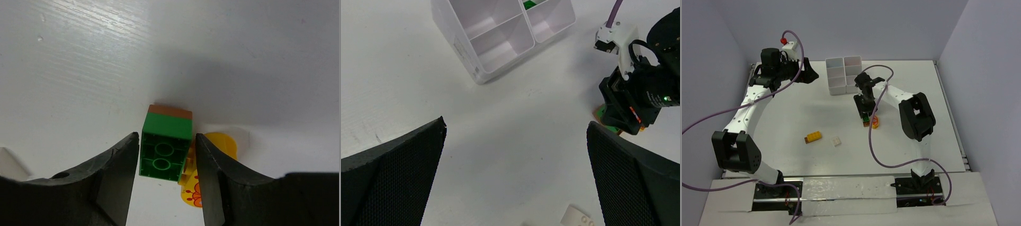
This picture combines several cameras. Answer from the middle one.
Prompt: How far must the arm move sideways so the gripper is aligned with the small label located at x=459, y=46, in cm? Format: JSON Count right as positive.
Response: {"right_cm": -9.3}

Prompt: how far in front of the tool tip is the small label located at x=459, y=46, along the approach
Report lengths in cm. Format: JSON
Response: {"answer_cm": 20.5}

